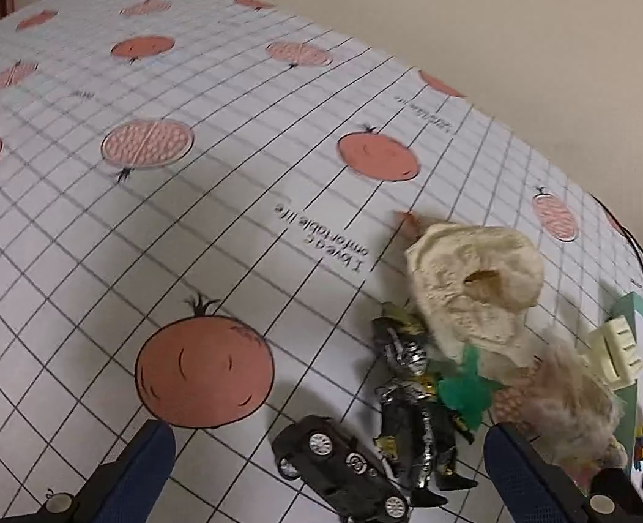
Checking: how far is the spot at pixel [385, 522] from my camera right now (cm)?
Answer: 13.3cm.
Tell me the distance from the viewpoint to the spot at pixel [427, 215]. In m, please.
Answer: That's 0.275m.
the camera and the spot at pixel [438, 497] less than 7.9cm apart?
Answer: No.
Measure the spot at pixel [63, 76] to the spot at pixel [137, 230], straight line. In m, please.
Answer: 0.244m or so.
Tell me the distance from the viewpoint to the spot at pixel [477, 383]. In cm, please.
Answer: Close to 17.8cm.
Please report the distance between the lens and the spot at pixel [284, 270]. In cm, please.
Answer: Its depth is about 21.9cm.
